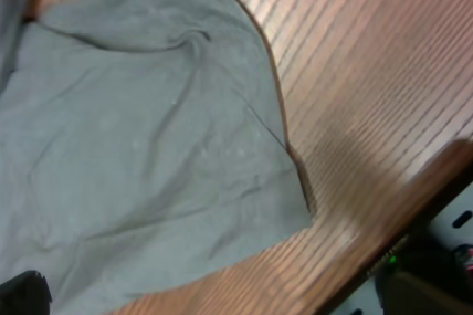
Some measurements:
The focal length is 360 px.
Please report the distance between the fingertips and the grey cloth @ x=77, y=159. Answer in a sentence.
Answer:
The grey cloth @ x=77, y=159 lies roughly 27.9cm from the fingertips.
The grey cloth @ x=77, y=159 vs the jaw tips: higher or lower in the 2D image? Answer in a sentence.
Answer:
In the 2D image, the grey cloth @ x=77, y=159 appears higher than the jaw tips.
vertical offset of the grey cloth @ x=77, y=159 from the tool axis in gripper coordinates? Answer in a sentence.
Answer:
For the arm to point straight at the grey cloth @ x=77, y=159, its up/down shift in the gripper frame is 6.9cm down.
